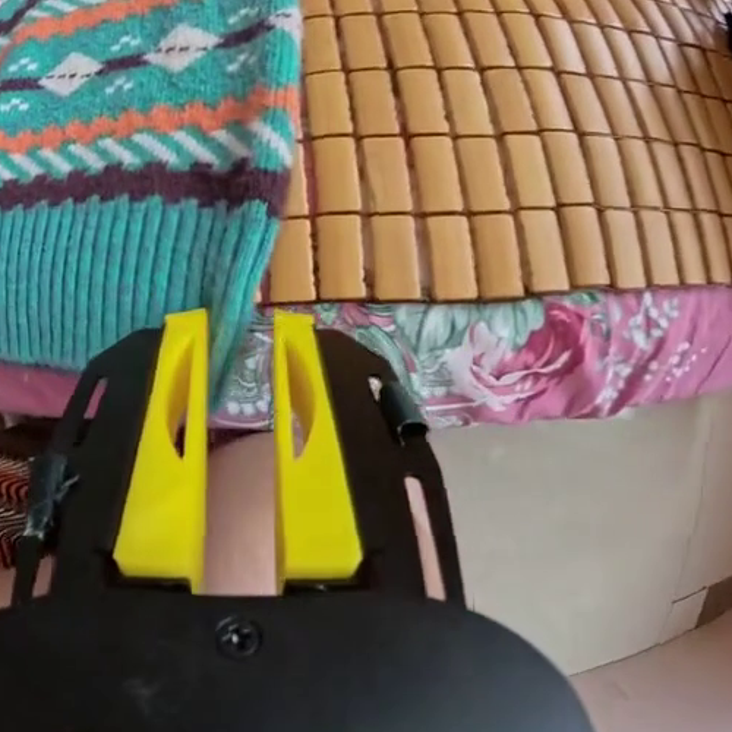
| the spot at pixel (164,530) camera distance (centimeters) | 6.0 |
| far object the spot at pixel (254,407) vs the spot at pixel (369,655) | spot at pixel (254,407) |
| which nearer the spot at pixel (150,445) or the spot at pixel (482,330) | spot at pixel (150,445) |
| direct distance the spot at pixel (570,94)–the spot at pixel (453,94) (centimeters) | 7.2 |
| line length the spot at pixel (369,655) to the spot at pixel (150,445) (centimeters) | 5.3 |
| estimated depth of the spot at pixel (570,94) (centimeters) | 19.1 |
| the spot at pixel (453,94) depth (centimeters) | 18.6 |
